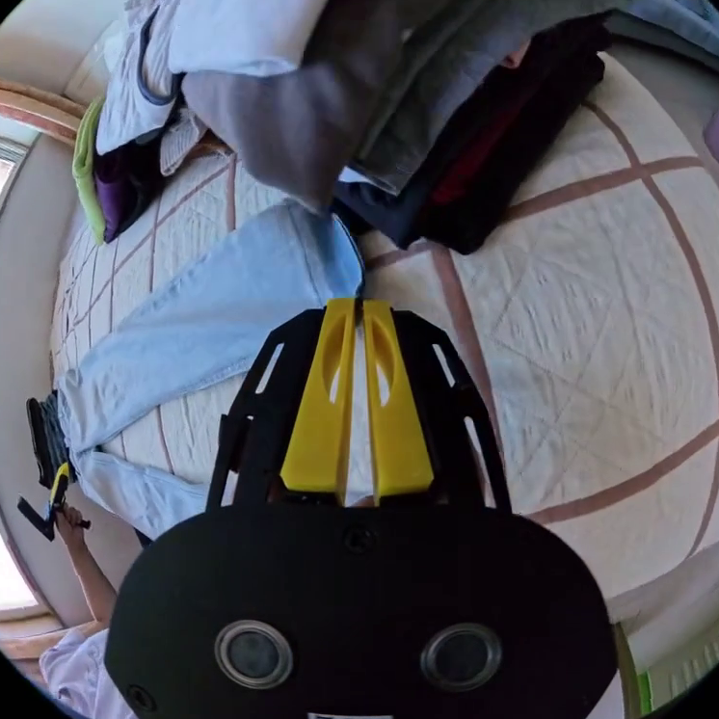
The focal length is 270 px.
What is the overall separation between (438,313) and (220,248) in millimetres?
210

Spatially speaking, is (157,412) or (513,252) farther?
(157,412)

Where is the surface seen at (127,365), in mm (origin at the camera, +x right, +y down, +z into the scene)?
(-337, 16, 308)

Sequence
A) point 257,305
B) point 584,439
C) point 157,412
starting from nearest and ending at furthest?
1. point 584,439
2. point 257,305
3. point 157,412

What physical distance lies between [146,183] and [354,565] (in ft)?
1.50

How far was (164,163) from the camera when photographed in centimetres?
22.6

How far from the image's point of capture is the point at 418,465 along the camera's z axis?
0.07 m

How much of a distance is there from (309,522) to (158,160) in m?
0.45

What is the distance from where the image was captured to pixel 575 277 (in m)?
0.12

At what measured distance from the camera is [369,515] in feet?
0.17

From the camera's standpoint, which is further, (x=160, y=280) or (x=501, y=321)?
(x=160, y=280)

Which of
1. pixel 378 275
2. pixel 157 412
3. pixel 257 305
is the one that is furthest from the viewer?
pixel 157 412

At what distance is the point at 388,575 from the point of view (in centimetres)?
4.2

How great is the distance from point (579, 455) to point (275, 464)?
0.16 m

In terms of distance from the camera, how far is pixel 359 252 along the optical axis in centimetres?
17.6

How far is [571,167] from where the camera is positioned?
0.11 m

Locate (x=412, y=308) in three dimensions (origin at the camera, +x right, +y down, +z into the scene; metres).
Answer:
(0.032, -0.030, 0.159)

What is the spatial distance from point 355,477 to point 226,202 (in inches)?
11.20

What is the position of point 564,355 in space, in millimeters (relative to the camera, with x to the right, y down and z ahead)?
(112, 0, 122)

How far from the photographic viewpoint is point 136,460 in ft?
1.01

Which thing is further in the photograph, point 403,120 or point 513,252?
point 513,252

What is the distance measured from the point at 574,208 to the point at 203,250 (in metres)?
0.32

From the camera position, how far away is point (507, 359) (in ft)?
0.45
